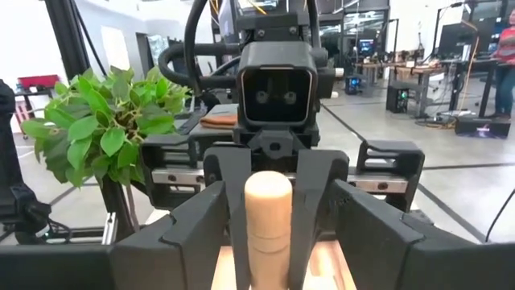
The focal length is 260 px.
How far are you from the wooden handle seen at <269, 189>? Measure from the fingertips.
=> 0.9 in
